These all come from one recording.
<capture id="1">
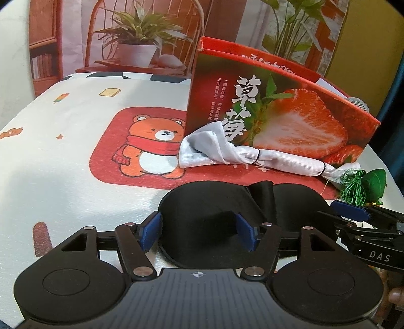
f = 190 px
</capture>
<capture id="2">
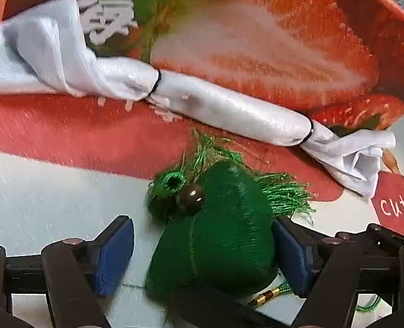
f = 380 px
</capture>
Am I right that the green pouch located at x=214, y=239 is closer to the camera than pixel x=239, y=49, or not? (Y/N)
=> Y
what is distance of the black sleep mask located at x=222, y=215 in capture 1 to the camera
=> ~14.9cm
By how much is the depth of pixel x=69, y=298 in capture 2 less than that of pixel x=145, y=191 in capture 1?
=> 11.0cm
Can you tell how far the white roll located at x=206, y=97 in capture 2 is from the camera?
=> ~21.4cm
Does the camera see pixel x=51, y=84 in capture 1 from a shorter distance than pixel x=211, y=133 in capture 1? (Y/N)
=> N
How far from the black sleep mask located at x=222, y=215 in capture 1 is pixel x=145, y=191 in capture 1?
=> ~8.1cm
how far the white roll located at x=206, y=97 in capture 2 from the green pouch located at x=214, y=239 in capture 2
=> ~10.1cm
